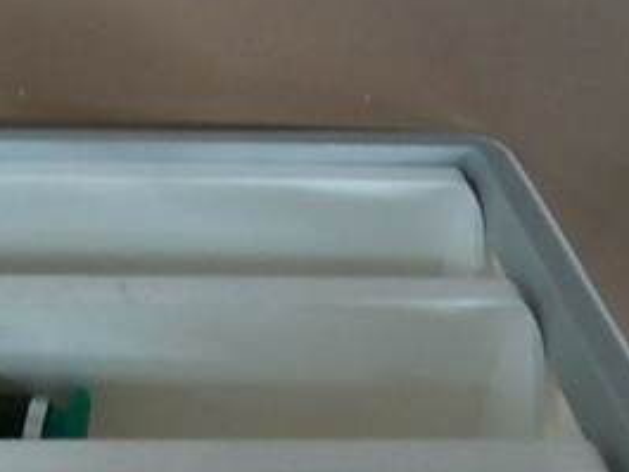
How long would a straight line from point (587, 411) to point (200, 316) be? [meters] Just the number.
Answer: 0.112
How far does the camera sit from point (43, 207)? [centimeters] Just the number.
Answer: 32.5
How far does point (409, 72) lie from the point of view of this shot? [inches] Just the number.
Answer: 13.2
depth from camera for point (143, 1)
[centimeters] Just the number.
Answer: 31.2
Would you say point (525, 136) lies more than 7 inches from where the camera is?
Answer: Yes
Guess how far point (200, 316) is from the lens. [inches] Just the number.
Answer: 10.8
